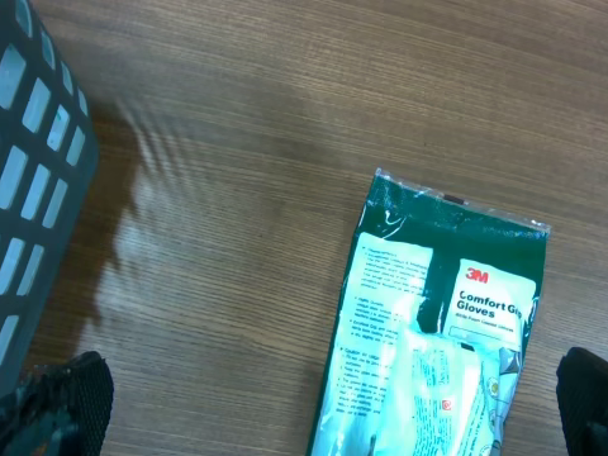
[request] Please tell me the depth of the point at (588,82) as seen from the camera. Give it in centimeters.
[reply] 32.7
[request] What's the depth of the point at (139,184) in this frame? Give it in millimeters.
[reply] 290
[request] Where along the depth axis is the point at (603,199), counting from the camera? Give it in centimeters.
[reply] 30.5
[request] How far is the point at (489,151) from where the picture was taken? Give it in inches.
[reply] 12.2
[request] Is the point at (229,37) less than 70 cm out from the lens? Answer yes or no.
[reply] Yes
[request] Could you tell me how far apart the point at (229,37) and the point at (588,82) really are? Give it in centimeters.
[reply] 30.0
